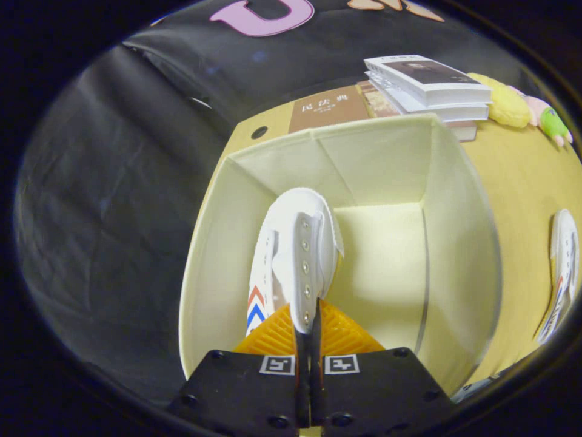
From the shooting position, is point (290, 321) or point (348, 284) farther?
point (348, 284)

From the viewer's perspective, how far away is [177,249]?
2.249ft

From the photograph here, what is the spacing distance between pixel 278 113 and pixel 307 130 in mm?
463

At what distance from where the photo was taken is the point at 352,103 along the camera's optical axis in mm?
329

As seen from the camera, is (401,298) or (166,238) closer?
(401,298)

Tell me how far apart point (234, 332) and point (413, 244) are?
0.225 m

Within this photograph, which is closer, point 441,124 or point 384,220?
point 441,124

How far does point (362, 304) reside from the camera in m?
0.206

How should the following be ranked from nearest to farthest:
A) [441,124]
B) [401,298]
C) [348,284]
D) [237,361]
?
[237,361]
[441,124]
[401,298]
[348,284]

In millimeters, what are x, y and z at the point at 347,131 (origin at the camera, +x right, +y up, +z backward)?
(40, 76, -132)

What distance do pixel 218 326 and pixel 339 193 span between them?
0.207 m

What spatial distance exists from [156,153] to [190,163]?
0.162 m

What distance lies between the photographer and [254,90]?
0.610 meters

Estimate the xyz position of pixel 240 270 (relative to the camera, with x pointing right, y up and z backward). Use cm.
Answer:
(-5.1, -5.9, -18.9)

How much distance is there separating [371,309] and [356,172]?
0.179 meters

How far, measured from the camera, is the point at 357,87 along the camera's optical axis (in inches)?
14.10

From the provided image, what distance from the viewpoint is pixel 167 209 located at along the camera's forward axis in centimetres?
66.0

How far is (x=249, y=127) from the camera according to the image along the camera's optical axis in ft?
1.847

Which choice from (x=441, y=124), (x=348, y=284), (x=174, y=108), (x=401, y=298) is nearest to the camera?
(x=441, y=124)

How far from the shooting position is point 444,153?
0.104 m

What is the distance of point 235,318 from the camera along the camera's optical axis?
6.65 inches

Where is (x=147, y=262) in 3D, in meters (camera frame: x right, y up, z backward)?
(-0.534, -0.175, -0.576)

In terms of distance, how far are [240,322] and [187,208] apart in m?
0.688
